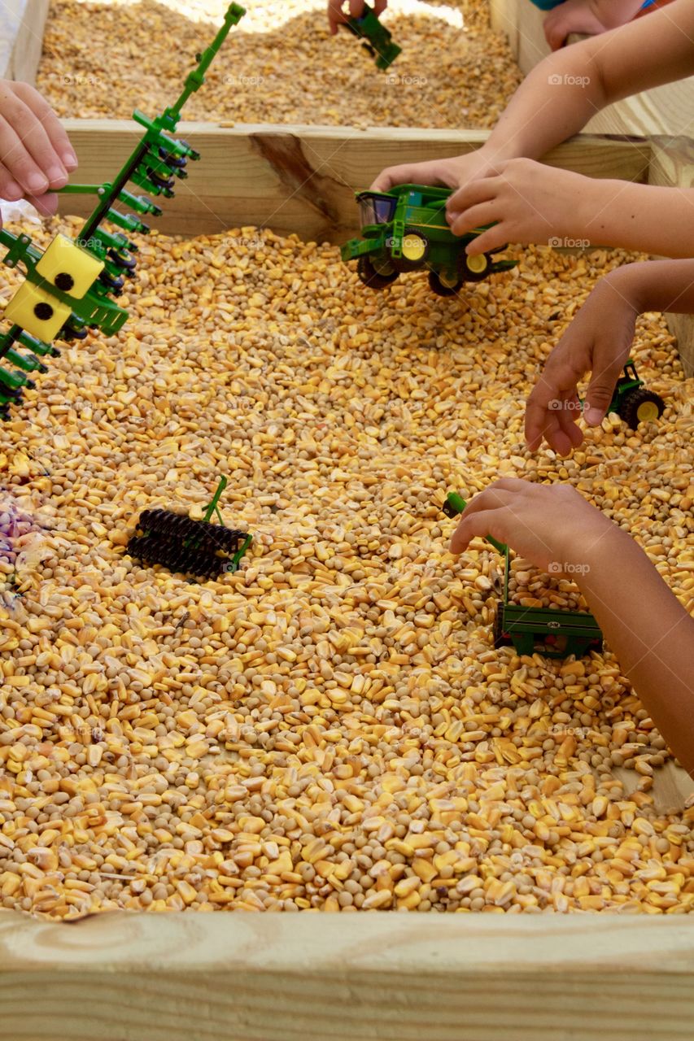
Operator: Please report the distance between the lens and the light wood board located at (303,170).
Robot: About 1347 millimeters.
